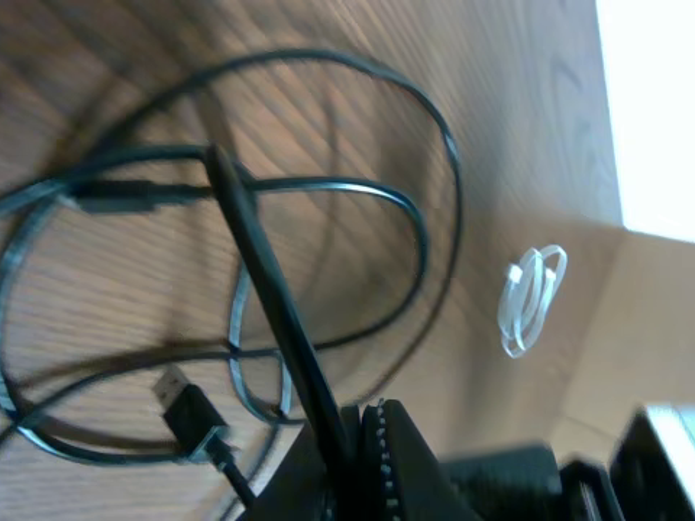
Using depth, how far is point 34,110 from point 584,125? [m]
Around 0.559 m.
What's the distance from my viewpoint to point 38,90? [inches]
About 5.0 in.
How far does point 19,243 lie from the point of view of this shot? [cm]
I'd say 13.3 cm.
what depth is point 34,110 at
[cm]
Somewhere near 12.7 cm.
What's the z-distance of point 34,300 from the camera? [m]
Approximately 0.140 m.
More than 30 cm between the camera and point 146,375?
no
